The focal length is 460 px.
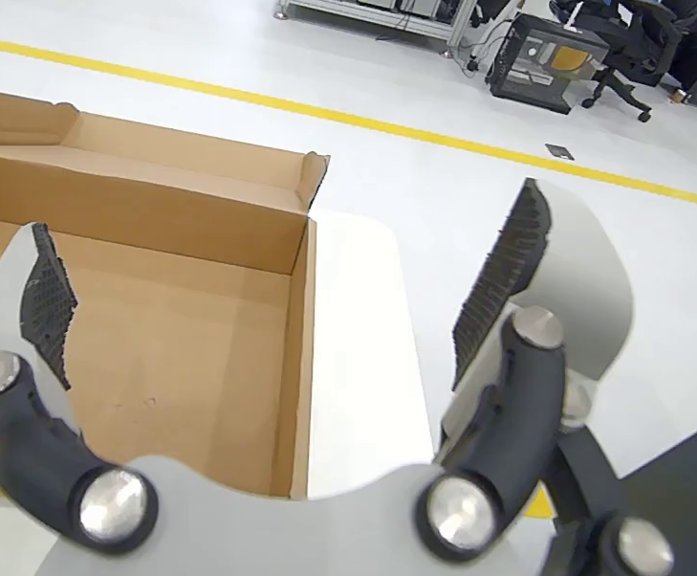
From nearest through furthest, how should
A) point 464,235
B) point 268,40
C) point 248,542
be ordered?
point 248,542 → point 464,235 → point 268,40

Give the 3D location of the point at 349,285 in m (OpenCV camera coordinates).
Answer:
(-0.004, -0.002, 0.428)

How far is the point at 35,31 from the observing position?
1866 millimetres

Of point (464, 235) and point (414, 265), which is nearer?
point (414, 265)

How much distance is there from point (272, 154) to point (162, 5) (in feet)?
8.311

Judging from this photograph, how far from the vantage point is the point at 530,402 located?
80 mm

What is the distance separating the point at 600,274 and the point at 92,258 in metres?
0.379

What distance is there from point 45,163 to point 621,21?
3917 millimetres

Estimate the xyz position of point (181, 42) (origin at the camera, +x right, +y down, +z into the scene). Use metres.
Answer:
(-0.878, -1.250, 2.120)

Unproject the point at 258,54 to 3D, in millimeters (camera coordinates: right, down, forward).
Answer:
(-493, -1235, 2255)

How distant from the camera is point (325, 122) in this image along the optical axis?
1957mm

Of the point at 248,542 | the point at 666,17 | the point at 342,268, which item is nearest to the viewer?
the point at 248,542

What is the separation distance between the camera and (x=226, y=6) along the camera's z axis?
255.7 cm

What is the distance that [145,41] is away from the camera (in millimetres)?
2048

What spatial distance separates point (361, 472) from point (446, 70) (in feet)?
9.385

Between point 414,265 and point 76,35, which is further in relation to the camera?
point 76,35

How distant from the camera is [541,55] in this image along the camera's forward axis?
2602 millimetres

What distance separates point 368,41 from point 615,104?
1.726 metres

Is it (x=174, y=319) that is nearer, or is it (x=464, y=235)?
(x=174, y=319)

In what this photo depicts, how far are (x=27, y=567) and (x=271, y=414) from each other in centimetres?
15.2

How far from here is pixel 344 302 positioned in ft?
1.358

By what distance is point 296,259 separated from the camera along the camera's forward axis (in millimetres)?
402

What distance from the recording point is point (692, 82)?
3404 millimetres
